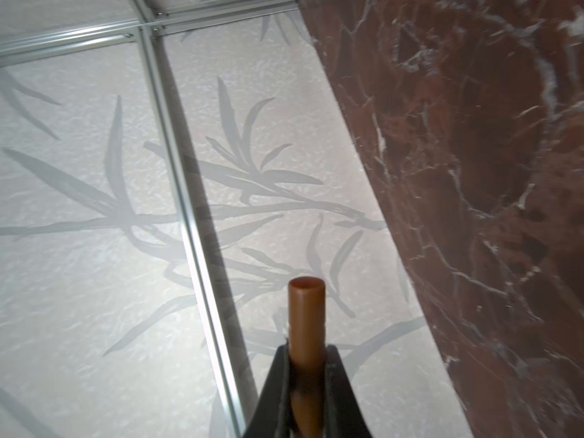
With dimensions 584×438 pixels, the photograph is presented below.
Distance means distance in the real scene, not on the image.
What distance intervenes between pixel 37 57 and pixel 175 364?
2.335ft

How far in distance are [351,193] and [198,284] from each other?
0.366 metres

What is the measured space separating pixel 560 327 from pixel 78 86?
36.34 inches

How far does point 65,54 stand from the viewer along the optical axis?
616 millimetres

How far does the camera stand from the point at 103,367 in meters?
0.478

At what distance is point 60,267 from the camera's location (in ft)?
1.685

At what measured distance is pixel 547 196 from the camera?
198mm

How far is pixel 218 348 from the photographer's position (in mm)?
455

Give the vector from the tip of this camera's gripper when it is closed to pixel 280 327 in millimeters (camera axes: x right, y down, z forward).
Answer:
(-28, 154, 405)

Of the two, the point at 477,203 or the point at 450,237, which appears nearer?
the point at 477,203

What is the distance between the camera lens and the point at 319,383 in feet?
0.266

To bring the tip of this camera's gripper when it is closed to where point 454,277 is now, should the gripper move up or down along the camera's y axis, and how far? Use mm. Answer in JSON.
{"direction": "down", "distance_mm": 30}

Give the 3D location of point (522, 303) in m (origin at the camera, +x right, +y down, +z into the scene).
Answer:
(0.252, 0.086, 0.250)

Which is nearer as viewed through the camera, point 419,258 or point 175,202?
point 419,258

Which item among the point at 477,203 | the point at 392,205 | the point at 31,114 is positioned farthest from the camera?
the point at 31,114

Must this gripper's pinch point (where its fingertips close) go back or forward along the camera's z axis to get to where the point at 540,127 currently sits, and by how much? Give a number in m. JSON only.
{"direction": "forward", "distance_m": 0.095}

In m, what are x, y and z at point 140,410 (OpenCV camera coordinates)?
(-0.270, 0.321, 0.465)

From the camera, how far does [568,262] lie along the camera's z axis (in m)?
0.196

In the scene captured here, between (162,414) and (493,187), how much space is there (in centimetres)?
61.4

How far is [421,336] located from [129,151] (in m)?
0.732

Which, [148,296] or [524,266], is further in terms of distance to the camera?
[148,296]

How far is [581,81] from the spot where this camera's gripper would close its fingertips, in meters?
0.251

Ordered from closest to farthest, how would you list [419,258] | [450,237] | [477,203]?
[477,203] → [450,237] → [419,258]

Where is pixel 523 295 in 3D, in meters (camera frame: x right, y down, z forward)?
(0.250, 0.076, 0.246)

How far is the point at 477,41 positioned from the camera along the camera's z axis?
0.218 metres

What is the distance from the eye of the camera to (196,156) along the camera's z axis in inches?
22.69

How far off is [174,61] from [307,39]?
0.340 metres
